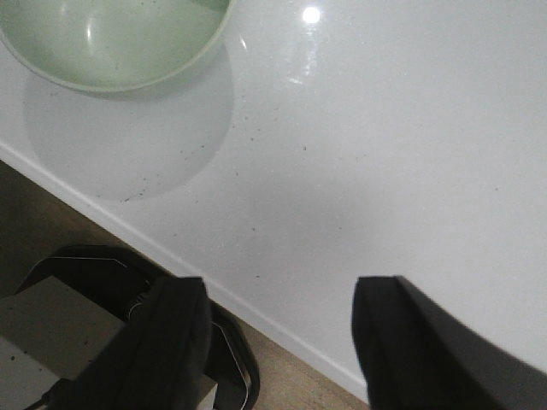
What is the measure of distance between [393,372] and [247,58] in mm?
247

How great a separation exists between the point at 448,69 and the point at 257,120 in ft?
0.439

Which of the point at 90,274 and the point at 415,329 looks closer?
the point at 415,329

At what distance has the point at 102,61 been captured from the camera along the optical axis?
0.935 feet

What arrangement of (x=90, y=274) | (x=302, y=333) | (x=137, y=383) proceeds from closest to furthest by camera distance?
(x=137, y=383), (x=302, y=333), (x=90, y=274)

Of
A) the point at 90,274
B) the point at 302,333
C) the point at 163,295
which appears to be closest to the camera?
the point at 163,295

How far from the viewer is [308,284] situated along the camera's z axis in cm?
26.2

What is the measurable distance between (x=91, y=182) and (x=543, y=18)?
328mm

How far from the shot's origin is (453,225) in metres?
0.269

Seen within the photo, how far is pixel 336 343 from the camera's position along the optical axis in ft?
0.839

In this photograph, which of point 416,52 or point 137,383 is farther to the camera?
point 416,52

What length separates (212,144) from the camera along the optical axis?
0.277 metres

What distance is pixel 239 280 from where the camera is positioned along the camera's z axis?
10.32 inches

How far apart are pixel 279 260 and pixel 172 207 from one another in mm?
77

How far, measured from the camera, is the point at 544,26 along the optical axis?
0.294m

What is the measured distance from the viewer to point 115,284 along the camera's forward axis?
0.956 metres

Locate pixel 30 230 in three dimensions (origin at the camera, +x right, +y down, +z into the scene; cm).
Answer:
(-64.0, 9.4, 113.1)

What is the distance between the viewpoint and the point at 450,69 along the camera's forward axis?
0.944 ft

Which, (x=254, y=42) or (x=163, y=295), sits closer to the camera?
(x=163, y=295)

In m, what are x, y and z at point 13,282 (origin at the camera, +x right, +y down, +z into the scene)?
(-0.672, 0.228, 1.108)

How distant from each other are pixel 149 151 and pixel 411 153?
0.172m

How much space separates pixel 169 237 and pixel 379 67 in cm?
18.0

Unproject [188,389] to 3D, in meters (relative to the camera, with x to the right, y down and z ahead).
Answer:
(-0.016, 0.039, 0.084)
